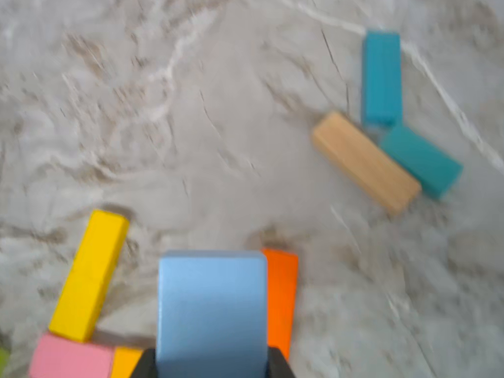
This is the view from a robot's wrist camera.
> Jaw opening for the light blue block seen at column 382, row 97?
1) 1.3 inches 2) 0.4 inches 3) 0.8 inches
1
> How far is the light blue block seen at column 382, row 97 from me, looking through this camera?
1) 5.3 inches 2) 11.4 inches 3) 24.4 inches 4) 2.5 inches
2
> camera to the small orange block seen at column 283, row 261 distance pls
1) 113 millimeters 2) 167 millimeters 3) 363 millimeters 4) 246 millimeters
4
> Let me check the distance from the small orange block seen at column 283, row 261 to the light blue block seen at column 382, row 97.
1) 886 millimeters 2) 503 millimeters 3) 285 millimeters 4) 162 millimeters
4
